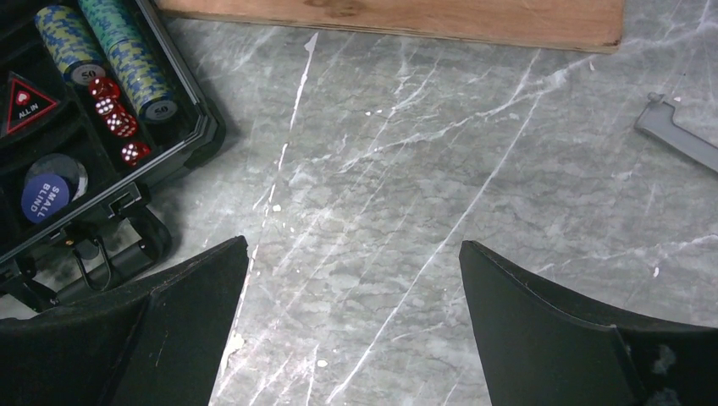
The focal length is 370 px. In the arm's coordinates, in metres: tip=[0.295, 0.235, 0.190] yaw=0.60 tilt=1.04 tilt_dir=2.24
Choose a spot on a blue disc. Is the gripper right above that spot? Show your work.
Blue disc: pixel (46, 194)
Where the gripper would land: (384, 255)
Offset right in the image ≈ -0.312 m
Offset up in the image ≈ 0.054 m
Image right, in the arm's axes = (cos(yaw), sin(yaw)) = (cos(0.60), sin(0.60)) = (0.825, 0.565)
Image up, in the arm's axes = (-sin(yaw), cos(yaw)) = (-0.565, 0.825)
Move = offset right · image right + offset up · image up = -0.312 · (0.825, 0.565) + 0.054 · (-0.565, 0.825) = (-0.288, -0.132) m
New position = tip + move = (0.295, 0.235) + (-0.288, -0.132) = (0.007, 0.103) m
Length of the move = √((-0.288)² + (-0.132)²) = 0.317 m
Lined up (within 0.02 m)? 0.317 ≥ 0.02, so no
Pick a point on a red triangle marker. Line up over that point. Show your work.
Red triangle marker: pixel (30, 103)
Where the gripper would land: (384, 255)
Offset right in the image ≈ -0.347 m
Offset up in the image ≈ 0.146 m
Image right, in the arm's axes = (cos(yaw), sin(yaw)) = (cos(0.60), sin(0.60)) = (0.825, 0.565)
Image up, in the arm's axes = (-sin(yaw), cos(yaw)) = (-0.565, 0.825)
Move = offset right · image right + offset up · image up = -0.347 · (0.825, 0.565) + 0.146 · (-0.565, 0.825) = (-0.369, -0.076) m
New position = tip + move = (0.295, 0.235) + (-0.369, -0.076) = (-0.074, 0.159) m
Length of the move = √((-0.369)² + (-0.076)²) = 0.377 m
Lined up to begin with (within 0.02 m)? 0.377 ≥ 0.02, so no
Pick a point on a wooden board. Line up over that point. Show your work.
Wooden board: pixel (566, 24)
Where the gripper would land: (384, 255)
Offset right in the image ≈ 0.166 m
Offset up in the image ≈ 0.205 m
Image right, in the arm's axes = (cos(yaw), sin(yaw)) = (cos(0.60), sin(0.60)) = (0.825, 0.565)
Image up, in the arm's axes = (-sin(yaw), cos(yaw)) = (-0.565, 0.825)
Move = offset right · image right + offset up · image up = 0.166 · (0.825, 0.565) + 0.205 · (-0.565, 0.825) = (0.021, 0.263) m
New position = tip + move = (0.295, 0.235) + (0.021, 0.263) = (0.316, 0.498) m
Length of the move = √(0.021² + 0.263²) = 0.264 m
Lined up to begin with (within 0.02 m)? 0.264 ≥ 0.02, so no
